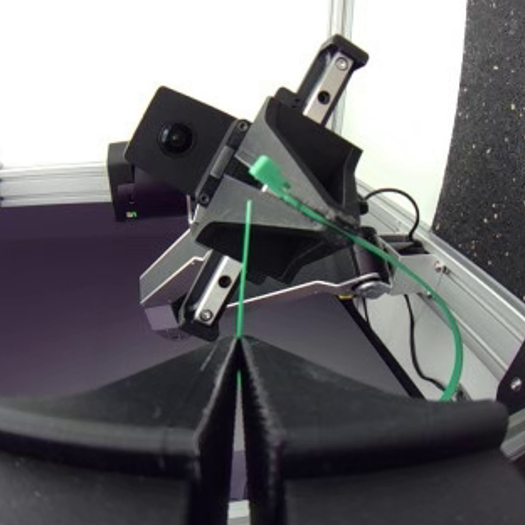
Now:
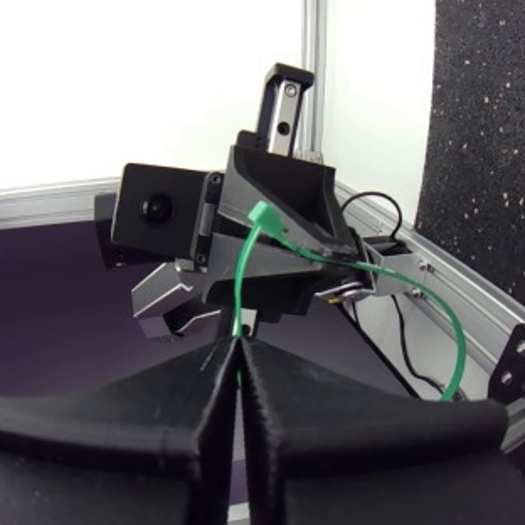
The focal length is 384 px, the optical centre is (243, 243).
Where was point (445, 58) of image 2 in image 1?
[473, 61]
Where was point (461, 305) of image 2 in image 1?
[475, 309]
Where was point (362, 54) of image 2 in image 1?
[388, 52]
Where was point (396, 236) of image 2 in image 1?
[413, 236]
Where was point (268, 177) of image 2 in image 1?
moved
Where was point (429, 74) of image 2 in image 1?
[457, 77]
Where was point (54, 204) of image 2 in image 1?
[68, 183]
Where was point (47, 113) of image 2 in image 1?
[66, 92]
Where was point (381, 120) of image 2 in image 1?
[403, 119]
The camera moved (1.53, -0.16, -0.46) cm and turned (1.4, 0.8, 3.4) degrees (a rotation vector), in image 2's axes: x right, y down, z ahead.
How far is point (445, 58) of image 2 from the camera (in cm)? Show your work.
Same point in image 1: (473, 61)
Lens distortion: too large to triangulate
Estimated depth ≈ 38.1 cm
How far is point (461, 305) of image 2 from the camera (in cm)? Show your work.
Same point in image 1: (475, 309)
Lens distortion: too large to triangulate
Estimated depth ≈ 38.3 cm
